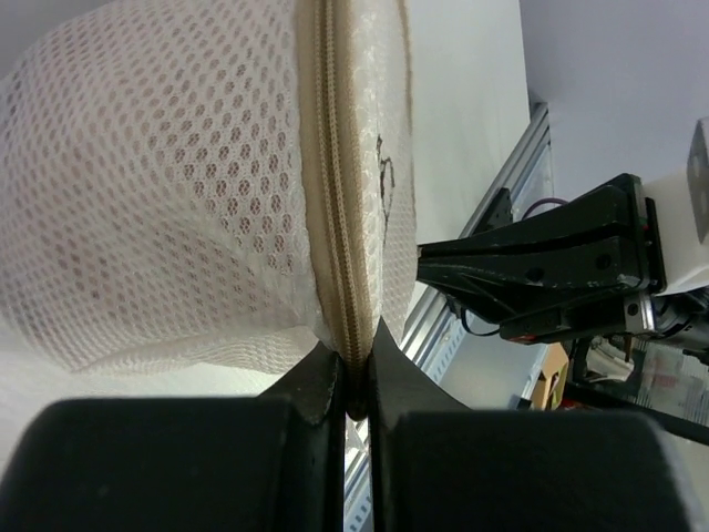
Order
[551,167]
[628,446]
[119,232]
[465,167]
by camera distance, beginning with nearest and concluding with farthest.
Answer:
[628,446]
[119,232]
[465,167]
[551,167]

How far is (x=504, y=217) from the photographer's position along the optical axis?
62.4 cm

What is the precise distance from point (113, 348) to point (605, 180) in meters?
0.815

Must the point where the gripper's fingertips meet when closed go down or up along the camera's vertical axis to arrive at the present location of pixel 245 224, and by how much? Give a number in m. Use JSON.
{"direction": "up", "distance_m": 0.031}

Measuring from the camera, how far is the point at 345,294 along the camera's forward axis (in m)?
0.100

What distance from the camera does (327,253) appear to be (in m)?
0.100

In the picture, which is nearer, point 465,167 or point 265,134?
point 265,134

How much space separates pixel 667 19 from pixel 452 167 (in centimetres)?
35.6

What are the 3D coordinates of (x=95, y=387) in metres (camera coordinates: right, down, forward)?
(-0.140, 0.063, 0.227)

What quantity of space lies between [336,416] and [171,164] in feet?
0.321

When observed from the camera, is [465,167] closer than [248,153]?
No

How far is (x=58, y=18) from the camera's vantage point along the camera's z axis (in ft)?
0.612

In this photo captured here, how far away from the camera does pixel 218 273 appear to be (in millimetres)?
140

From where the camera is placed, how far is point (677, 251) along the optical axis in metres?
0.198

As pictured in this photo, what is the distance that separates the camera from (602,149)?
721 millimetres

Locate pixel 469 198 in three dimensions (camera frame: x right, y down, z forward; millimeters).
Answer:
(138, -88, 551)

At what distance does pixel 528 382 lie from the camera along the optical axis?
3.182 feet

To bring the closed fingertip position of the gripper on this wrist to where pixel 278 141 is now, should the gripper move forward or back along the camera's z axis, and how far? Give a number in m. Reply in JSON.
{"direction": "back", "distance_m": 0.033}

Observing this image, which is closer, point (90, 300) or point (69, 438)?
point (69, 438)

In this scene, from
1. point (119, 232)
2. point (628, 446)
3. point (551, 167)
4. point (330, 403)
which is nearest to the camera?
point (628, 446)

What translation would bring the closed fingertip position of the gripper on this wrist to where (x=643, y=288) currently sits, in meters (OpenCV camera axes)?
(0.132, -0.009, 0.050)

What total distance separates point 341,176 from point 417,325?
0.418m

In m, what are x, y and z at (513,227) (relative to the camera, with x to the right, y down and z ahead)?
(0.084, -0.022, 0.240)

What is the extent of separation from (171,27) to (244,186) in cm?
5.8

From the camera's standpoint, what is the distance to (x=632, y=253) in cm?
20.0

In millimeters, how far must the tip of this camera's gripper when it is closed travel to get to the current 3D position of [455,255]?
116
